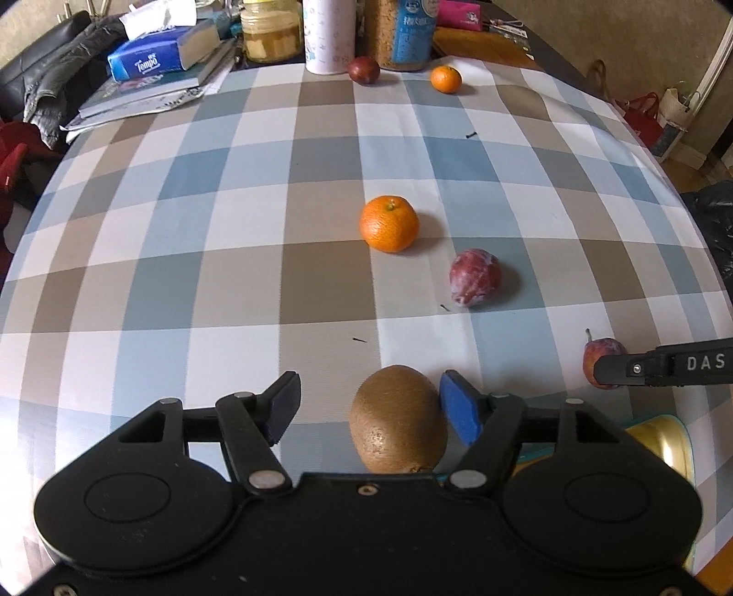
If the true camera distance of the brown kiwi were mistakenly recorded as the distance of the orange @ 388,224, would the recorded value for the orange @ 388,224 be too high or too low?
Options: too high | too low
too low

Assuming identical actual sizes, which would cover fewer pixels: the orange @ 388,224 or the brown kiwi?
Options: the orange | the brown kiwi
the orange

